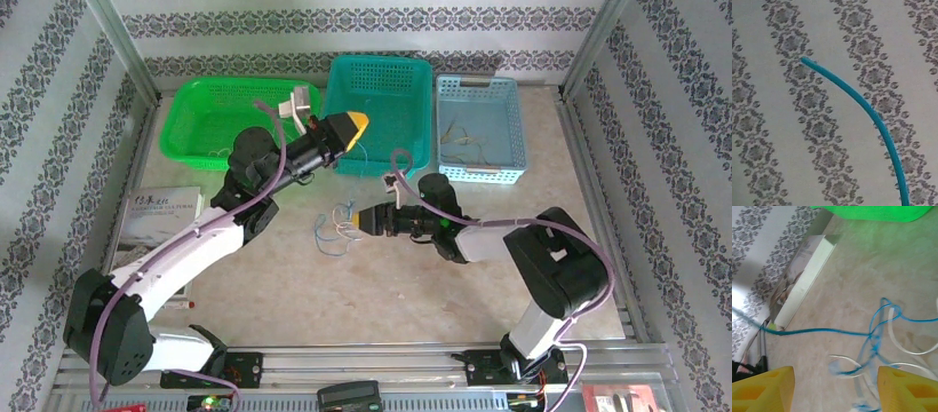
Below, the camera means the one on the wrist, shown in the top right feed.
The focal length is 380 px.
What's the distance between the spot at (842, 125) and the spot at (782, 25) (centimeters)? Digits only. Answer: 23.3
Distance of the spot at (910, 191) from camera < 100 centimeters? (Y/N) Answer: Y
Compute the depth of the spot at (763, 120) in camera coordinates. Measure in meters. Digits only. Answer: 0.767
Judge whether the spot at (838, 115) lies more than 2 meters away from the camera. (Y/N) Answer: N
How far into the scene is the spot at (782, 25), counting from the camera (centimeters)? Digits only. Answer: 77.1
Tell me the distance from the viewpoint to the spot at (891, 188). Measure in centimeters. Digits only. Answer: 69.5
